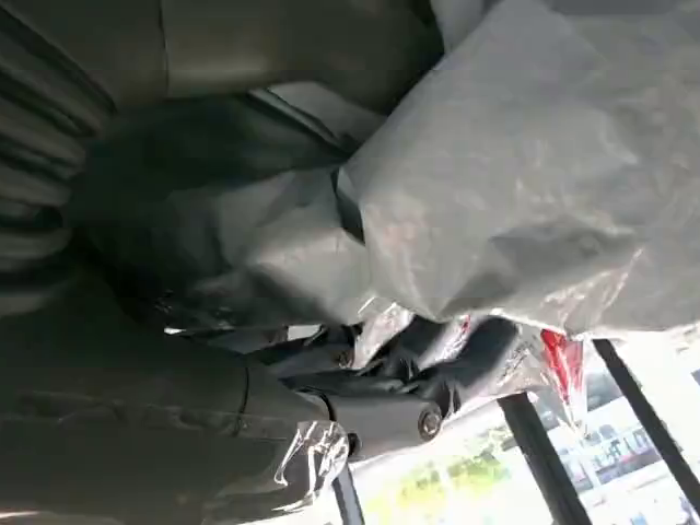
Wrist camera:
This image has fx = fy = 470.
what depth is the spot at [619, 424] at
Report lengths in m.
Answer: 2.94 m
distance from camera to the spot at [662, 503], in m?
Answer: 2.66 m
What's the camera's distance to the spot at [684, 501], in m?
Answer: 2.60 m
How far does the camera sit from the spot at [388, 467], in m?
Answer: 3.85 m
